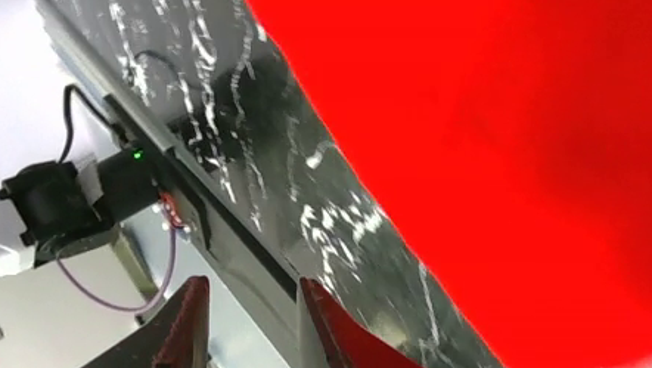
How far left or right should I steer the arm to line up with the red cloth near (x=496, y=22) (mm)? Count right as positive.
+66

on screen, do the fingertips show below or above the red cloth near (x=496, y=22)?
below

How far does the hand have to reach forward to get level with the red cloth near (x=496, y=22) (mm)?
56

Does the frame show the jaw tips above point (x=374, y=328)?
yes

